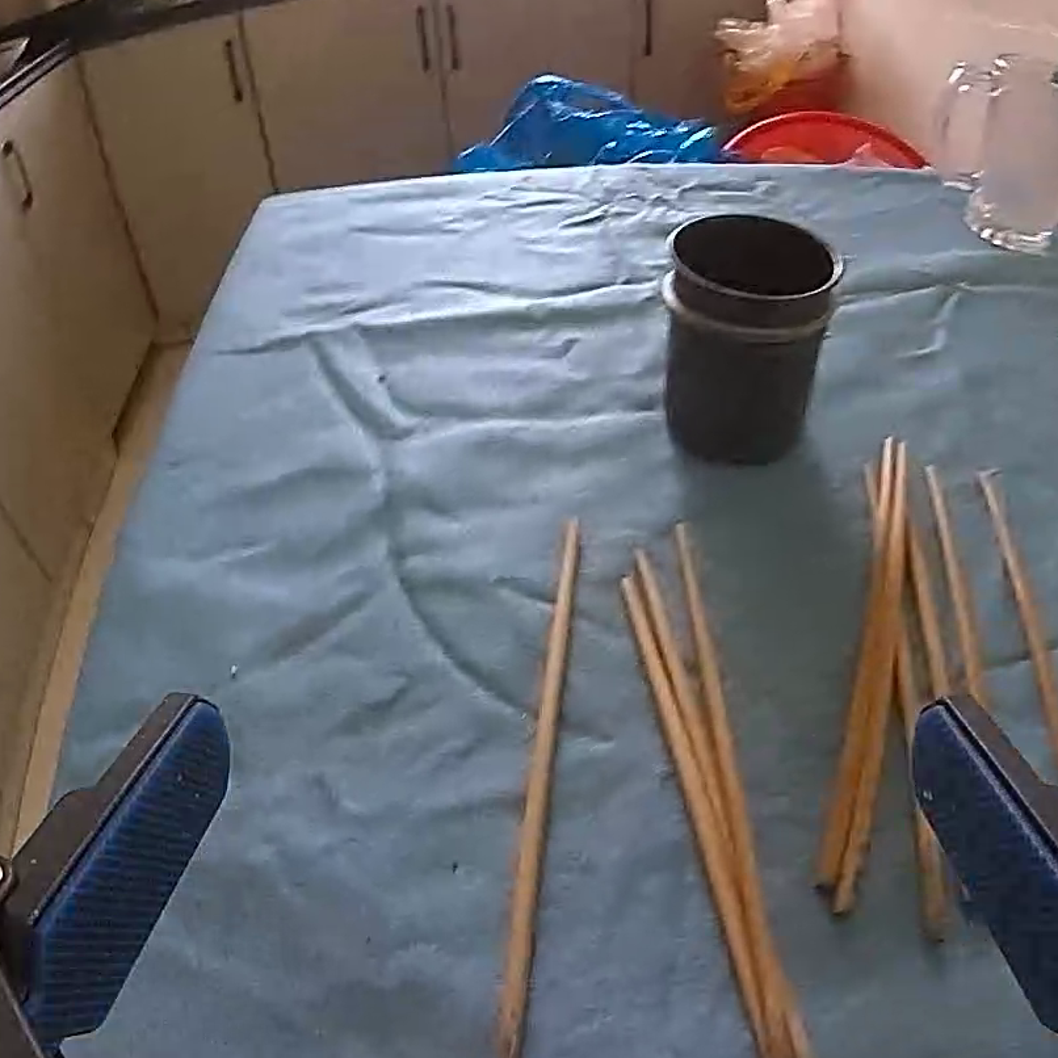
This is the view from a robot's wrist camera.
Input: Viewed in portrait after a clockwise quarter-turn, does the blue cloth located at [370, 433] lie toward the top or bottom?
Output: Top.
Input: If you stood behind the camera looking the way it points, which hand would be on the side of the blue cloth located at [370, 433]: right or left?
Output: Left.
